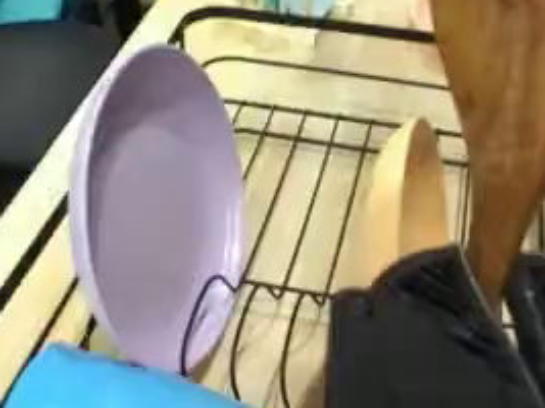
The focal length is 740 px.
Need the closer of point (215, 96) and point (21, 52) to the camera. Use a full sentence. -> Between point (215, 96) and point (21, 52), the lens is nearest to point (215, 96).
i need the depth for point (427, 68)
No need to be exact. Use a full sentence. -> The distance from the camera to point (427, 68) is 0.69 metres.
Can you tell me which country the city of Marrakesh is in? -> Marrakesh is in Morocco.
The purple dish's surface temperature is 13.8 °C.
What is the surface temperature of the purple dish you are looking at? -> 13.8 °C
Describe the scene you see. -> A dark wire rack sits on a light wooden surface, holding a pale purple plate or shallow bowl and a tan dish, both on edge. A brown wooden object and something black are in the foreground on the right, with something bright blue at the lower left.
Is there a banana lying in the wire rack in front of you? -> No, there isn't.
Depth of point (90, 166) from the viewer? No need to be exact. Use a full sentence. -> The camera is separated from point (90, 166) by 0.36 metres.
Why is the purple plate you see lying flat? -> It isn't flat; it's standing on edge.
I want to know how far the rack at (280, 237) is from the camera. No need to be exact. Use a full sentence. -> Looking through the camera, the rack at (280, 237) is about 0.53 metres away.
